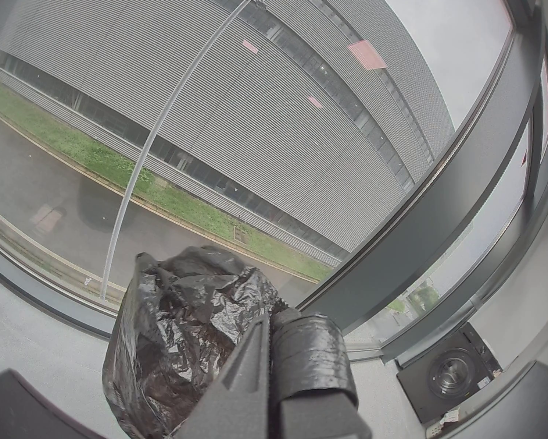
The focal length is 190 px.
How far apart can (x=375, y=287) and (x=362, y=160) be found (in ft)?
1.151

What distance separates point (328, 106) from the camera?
409mm

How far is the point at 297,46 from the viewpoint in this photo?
334mm

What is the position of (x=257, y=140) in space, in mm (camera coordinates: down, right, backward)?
(-173, -36, -400)

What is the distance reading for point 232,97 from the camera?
370 mm

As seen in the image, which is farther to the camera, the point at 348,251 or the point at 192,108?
the point at 348,251

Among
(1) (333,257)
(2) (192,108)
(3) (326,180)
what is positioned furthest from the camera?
(1) (333,257)

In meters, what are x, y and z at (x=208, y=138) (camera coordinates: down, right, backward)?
(-0.177, -0.143, -0.385)

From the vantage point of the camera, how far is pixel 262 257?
509 mm

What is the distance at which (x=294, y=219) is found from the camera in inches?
18.61

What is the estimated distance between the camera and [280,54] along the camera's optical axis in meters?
0.338

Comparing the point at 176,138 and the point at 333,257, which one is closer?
the point at 176,138

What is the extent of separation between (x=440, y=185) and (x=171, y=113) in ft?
2.382

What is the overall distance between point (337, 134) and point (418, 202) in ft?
1.028

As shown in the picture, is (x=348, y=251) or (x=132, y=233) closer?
(x=132, y=233)

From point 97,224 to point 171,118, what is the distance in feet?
1.070

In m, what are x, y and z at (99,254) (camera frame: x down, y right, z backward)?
(0.095, -0.466, -0.391)

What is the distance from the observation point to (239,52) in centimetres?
32.2

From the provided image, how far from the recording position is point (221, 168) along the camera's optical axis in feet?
1.338

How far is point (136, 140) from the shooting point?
353 mm

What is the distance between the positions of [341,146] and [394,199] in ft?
0.791

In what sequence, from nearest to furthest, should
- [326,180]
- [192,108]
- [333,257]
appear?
[192,108]
[326,180]
[333,257]

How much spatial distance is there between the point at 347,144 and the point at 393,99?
221 mm
